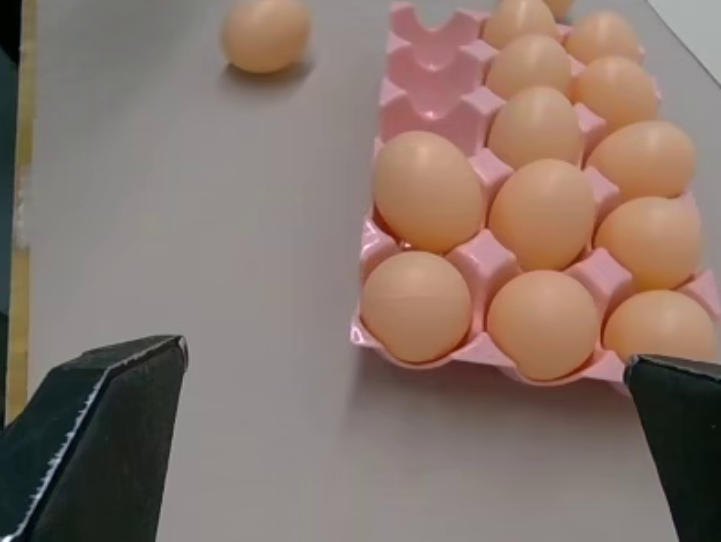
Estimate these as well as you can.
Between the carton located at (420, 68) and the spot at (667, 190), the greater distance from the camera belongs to the carton located at (420, 68).
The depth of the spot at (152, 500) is 9cm.
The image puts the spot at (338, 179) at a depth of 34cm.
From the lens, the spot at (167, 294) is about 28cm away.
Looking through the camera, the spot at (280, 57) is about 37cm away.
